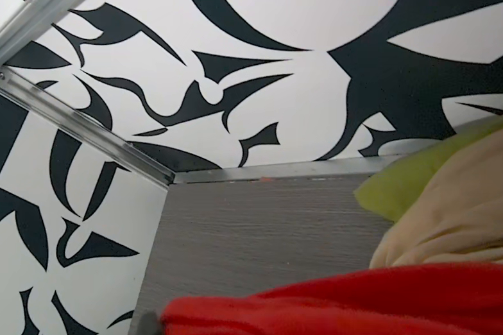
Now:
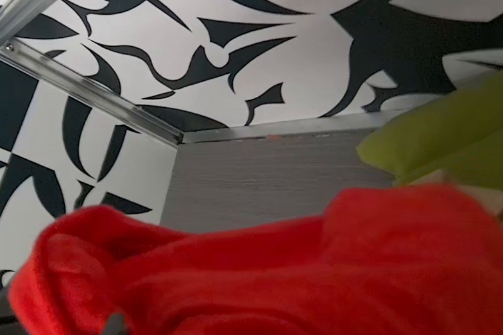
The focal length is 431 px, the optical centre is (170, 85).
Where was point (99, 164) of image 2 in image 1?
[86, 202]
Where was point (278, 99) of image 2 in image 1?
[273, 139]
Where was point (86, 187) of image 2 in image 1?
[70, 226]
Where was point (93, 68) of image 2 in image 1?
[85, 100]
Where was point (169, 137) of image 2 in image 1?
[160, 176]
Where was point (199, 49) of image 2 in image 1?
[193, 84]
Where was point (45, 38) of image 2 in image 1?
[37, 68]
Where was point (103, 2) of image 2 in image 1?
[97, 32]
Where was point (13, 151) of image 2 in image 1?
out of view
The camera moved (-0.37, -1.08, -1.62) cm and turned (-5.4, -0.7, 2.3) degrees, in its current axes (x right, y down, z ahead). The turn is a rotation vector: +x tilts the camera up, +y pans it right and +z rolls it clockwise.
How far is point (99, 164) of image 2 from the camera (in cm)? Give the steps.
Same point in image 1: (86, 202)
Lens distortion: small, but non-square pixels can throw off triangulation
Depth ≈ 82.8 cm
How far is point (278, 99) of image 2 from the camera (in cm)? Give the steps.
Same point in image 1: (273, 139)
Lens distortion: small
Corrected for the turn = (273, 139) rotated by (5.4, 0.7, -2.3) degrees = (279, 94)
Disparity in y = 94 - 99 = -5 px, too small to triangulate
Depth ≈ 64.4 cm
